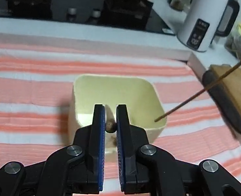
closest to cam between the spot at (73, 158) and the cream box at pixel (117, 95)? spot at (73, 158)
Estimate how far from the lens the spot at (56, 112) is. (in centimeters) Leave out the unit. 44
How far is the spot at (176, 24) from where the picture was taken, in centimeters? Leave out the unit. 87
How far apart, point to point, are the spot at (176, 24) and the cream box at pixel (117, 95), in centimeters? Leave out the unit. 62
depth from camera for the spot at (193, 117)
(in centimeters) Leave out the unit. 55
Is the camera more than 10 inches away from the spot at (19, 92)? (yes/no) yes
